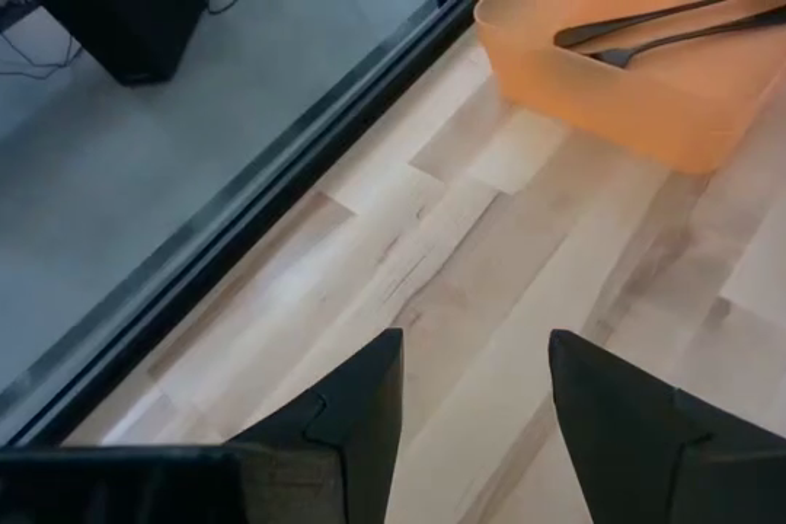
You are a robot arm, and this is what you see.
fingers -> the orange tray at 674,106: lateral, vertical, depth? Measure in millimeters. Answer: right: 121 / up: 50 / forward: 176
